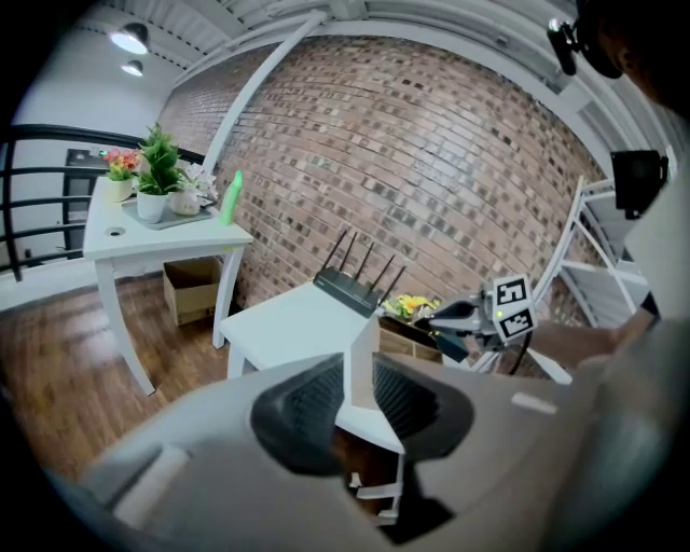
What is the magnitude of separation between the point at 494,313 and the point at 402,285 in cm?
54.1

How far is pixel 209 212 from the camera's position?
0.56m

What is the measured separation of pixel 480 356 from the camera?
0.67m

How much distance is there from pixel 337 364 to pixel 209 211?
88.4cm

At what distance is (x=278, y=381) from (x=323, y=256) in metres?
0.77

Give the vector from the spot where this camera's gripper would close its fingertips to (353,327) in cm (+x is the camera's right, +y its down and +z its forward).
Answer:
(0.4, 10.5, 36.2)

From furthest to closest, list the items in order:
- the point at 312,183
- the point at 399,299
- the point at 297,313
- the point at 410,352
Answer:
the point at 312,183 → the point at 399,299 → the point at 297,313 → the point at 410,352

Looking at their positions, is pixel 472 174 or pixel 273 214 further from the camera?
pixel 273 214

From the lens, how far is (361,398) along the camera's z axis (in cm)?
23.8

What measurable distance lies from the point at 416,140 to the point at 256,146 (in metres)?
0.97

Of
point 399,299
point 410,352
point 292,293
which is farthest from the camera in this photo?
point 399,299

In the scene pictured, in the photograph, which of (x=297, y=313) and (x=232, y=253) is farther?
(x=232, y=253)

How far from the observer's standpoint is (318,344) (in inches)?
13.48

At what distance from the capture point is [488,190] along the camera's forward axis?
1.817ft

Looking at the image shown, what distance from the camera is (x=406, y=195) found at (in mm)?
665

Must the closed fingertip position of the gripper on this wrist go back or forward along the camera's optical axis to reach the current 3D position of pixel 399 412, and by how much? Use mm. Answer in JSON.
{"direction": "back", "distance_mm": 33}

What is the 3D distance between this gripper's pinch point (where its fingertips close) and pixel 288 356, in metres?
0.23

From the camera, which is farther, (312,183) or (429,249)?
(312,183)

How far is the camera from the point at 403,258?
2.352 feet

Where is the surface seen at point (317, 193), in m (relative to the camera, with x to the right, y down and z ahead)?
(-0.160, -0.412, 0.768)

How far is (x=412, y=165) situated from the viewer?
63.0cm

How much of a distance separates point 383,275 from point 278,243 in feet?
1.98

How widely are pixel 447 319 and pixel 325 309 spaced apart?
32.6 cm

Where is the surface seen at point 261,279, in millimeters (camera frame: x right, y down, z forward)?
(-553, 34, 956)

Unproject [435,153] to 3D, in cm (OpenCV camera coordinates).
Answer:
(39.2, -55.3, 59.1)

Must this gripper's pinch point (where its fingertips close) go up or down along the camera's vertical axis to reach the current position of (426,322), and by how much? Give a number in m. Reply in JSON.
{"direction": "down", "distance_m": 0.047}

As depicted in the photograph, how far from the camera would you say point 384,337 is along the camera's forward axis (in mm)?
321
